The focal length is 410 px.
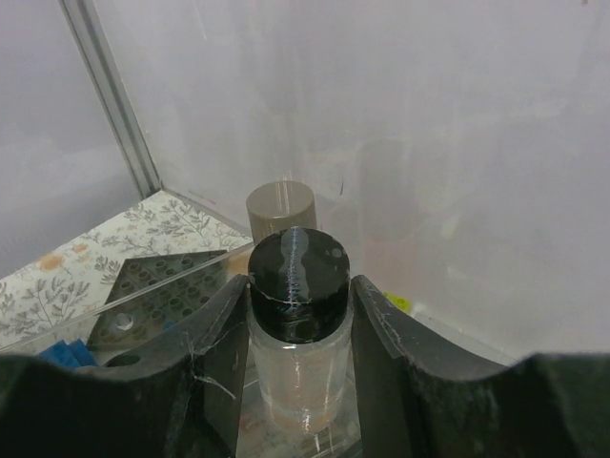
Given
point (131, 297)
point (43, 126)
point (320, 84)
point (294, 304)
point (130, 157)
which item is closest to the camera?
point (294, 304)

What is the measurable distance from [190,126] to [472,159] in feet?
1.175

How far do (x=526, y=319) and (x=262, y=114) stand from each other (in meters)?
0.305

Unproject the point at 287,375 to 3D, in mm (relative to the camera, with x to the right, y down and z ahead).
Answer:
(-6, 48, 135)

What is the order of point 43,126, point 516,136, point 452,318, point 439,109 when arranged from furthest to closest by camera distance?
point 43,126, point 452,318, point 439,109, point 516,136

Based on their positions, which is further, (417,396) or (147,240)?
(147,240)

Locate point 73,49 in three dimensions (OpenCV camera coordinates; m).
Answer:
(-0.304, -0.236, 0.536)

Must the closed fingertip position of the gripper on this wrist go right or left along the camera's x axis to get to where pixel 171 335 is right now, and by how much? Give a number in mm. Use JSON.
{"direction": "left", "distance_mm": 28}

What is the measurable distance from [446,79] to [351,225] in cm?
17.6

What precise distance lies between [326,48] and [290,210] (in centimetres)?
20.3

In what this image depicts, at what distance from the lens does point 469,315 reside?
1.221ft

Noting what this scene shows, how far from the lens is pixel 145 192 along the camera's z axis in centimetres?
67.4

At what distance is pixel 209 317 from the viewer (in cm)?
10.1

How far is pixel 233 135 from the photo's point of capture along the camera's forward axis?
1.537 feet

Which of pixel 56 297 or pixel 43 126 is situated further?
pixel 43 126

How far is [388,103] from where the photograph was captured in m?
0.316

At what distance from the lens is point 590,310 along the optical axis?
29.4cm

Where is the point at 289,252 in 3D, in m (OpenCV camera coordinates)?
(-0.005, 0.007, 0.122)

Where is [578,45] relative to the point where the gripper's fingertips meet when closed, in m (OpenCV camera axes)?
(0.149, -0.119, 0.072)

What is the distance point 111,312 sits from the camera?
0.438 m

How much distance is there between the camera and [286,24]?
33.9 centimetres

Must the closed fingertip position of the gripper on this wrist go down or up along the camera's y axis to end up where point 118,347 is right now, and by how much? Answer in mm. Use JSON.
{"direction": "down", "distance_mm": 97}

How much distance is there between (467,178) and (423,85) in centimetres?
7.5

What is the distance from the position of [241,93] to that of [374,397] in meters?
0.385

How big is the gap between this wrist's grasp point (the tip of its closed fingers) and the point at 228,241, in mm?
392

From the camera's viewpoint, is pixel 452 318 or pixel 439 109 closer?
pixel 439 109

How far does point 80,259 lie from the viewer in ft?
1.740
